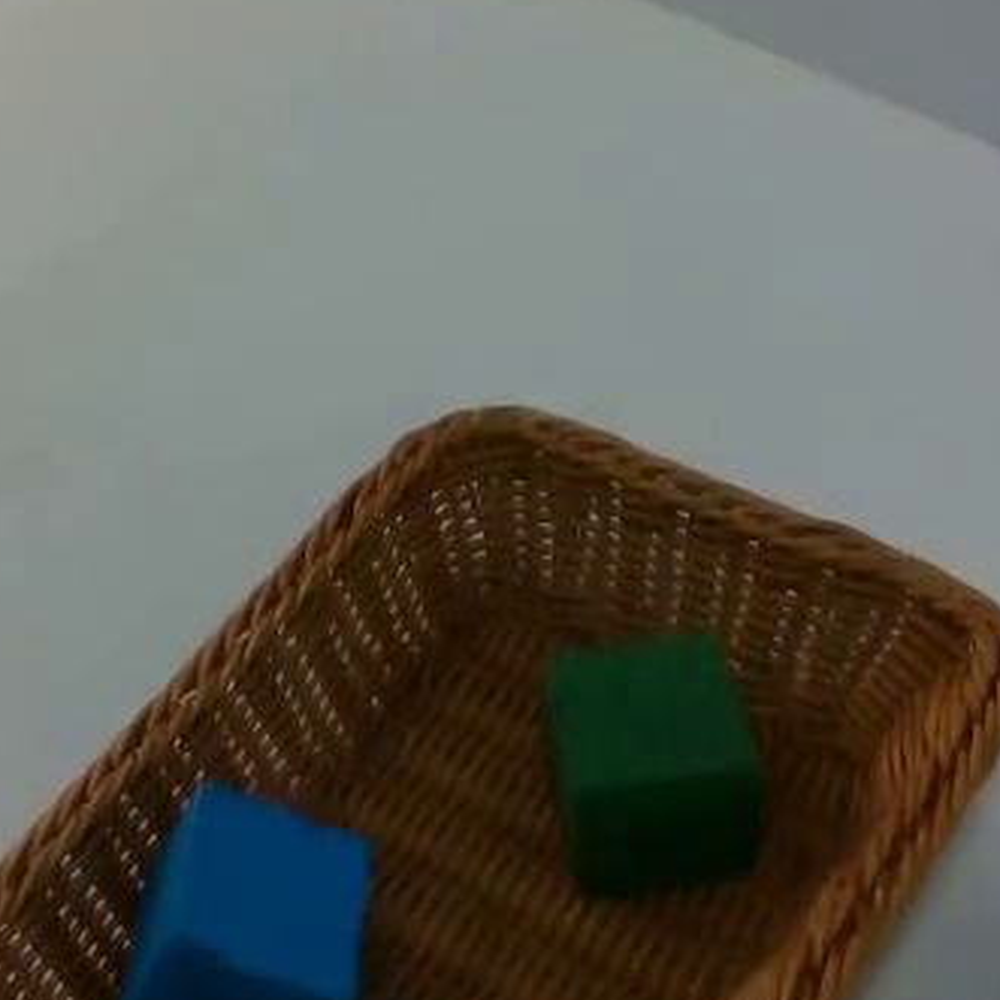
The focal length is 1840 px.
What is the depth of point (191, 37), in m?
0.858
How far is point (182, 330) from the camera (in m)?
0.720
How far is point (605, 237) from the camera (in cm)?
73.0
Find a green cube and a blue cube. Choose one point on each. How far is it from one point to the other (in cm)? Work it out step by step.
Green cube: pixel (657, 759), depth ≈ 48.5 cm
Blue cube: pixel (261, 889), depth ≈ 46.4 cm
Gap across the image ≈ 10.9 cm
Depth gap = 48.5 - 46.4 = 2.1 cm
Straight-line distance = √(gap across the image² + depth gap²) = √(10.9² + 2.1²) = 11.1 cm
